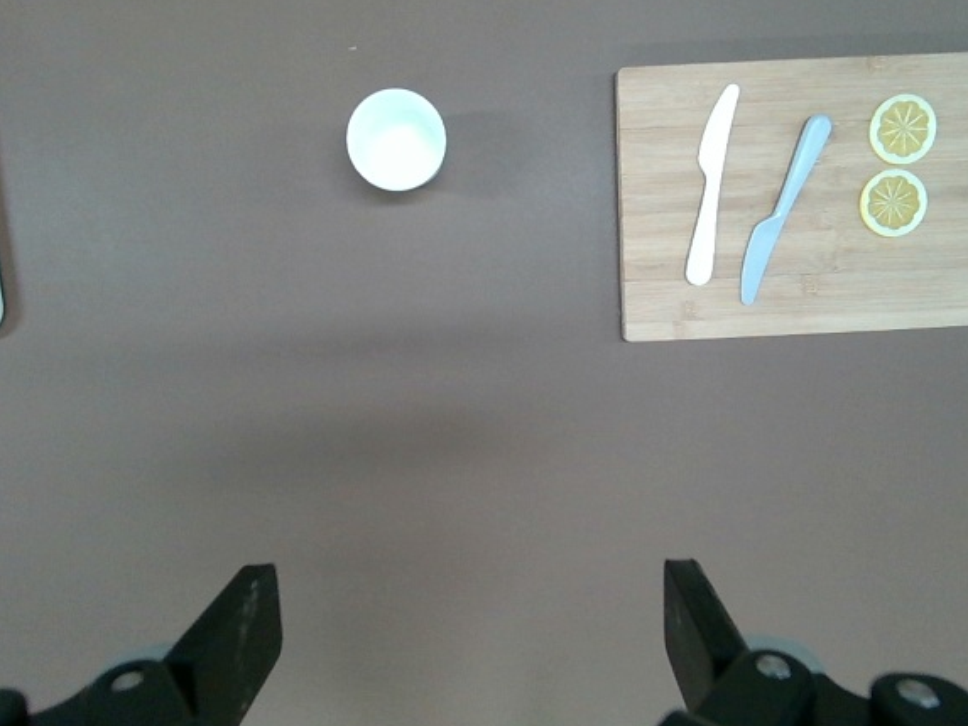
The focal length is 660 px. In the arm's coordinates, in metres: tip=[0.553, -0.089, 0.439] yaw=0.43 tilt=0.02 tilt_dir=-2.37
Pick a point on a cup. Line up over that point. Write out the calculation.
Cup: at (396, 137)
Going straight down, the gripper lands at: (506, 341)
Offset right in the image ≈ -0.085 m
Offset up in the image ≈ 0.173 m
Image right, in the arm's axes = (cos(yaw), sin(yaw)) = (cos(0.43), sin(0.43)) = (0.909, 0.417)
Image up, in the arm's axes = (-sin(yaw), cos(yaw)) = (-0.417, 0.909)
Move = offset right * image right + offset up * image up = -0.085 * (0.909, 0.417) + 0.173 * (-0.417, 0.909) = (-0.149, 0.122) m
New position = tip + move = (0.553, -0.089) + (-0.149, 0.122) = (0.404, 0.033) m
Length of the move = sqrt((-0.149)^2 + 0.122^2) = 0.193 m
Already lined up (within 0.02 m)? 0.193 >= 0.02, so no
